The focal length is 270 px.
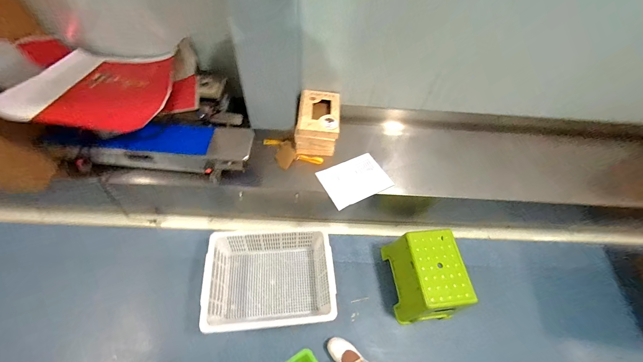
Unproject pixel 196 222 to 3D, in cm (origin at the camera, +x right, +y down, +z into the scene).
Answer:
(-64.7, 21.2, 139.2)

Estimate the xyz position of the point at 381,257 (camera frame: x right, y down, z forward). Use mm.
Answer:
(297, 381, 1337)

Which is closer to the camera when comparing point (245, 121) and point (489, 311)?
point (245, 121)

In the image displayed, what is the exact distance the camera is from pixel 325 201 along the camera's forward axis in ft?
4.594

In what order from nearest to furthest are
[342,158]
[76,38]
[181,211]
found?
[76,38] < [181,211] < [342,158]

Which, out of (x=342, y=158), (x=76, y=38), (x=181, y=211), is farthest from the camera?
(x=342, y=158)

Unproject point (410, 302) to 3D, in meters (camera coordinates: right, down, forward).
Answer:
(0.385, 0.526, 1.166)

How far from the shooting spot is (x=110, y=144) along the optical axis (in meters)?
1.012

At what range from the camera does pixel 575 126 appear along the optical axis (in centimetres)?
121.7

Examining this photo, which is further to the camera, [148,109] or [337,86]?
[337,86]

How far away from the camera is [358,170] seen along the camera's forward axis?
119.8 centimetres

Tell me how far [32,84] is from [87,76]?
0.155 metres

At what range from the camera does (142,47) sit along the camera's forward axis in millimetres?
1083

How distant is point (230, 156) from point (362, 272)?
82.1 cm

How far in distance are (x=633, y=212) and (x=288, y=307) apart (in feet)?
5.905

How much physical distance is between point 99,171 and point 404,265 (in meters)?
1.315

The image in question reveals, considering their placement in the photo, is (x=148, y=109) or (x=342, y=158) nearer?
(x=148, y=109)

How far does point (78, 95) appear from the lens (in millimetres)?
884

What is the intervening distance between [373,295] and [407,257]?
262 mm

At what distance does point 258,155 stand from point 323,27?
59.9 cm

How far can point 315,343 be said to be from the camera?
118.0 cm

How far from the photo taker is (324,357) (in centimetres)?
116.3

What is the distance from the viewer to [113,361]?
102.1 cm
